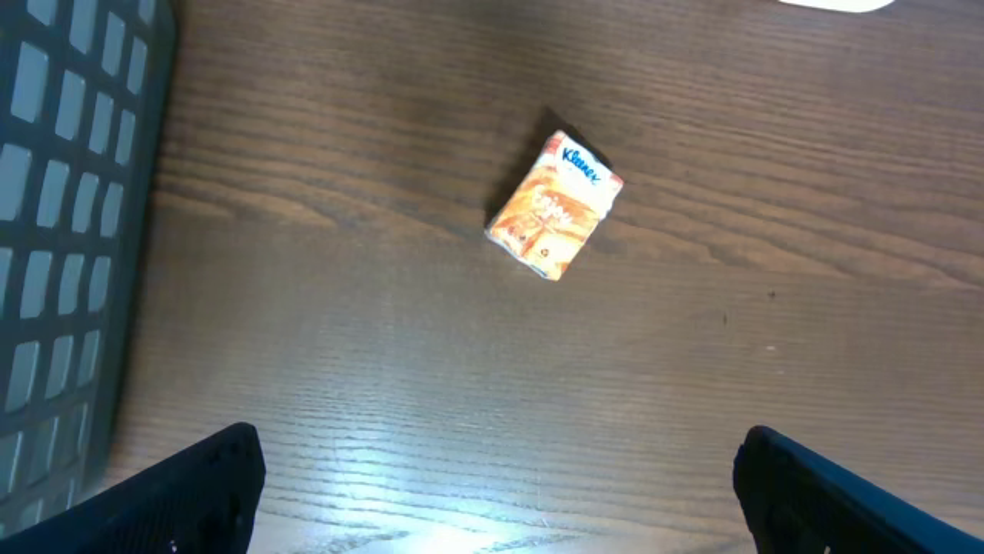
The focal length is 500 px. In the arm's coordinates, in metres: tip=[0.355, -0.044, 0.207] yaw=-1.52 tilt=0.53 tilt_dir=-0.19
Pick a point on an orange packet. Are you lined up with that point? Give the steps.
Orange packet: at (558, 206)
Going straight down, the gripper lands at: (447, 351)
Gap right in the picture: about 0.061 m
Gap up in the picture: about 0.086 m
Picture right, in the arm's axes = (cos(yaw), sin(yaw)) = (cos(-1.52), sin(-1.52)) = (0.051, -0.999)
Picture up, in the arm's axes = (-sin(yaw), cos(yaw)) = (0.999, 0.051)
Move = gap right * picture right + gap up * picture up = 0.061 * (0.051, -0.999) + 0.086 * (0.999, 0.051) = (0.089, -0.057) m
Goal = tip + move = (0.355, -0.044) + (0.089, -0.057) = (0.444, -0.101) m
Length of the move = sqrt(0.089^2 + (-0.057)^2) = 0.106 m
Lined up (within 0.02 m)? 0.106 >= 0.02, so no
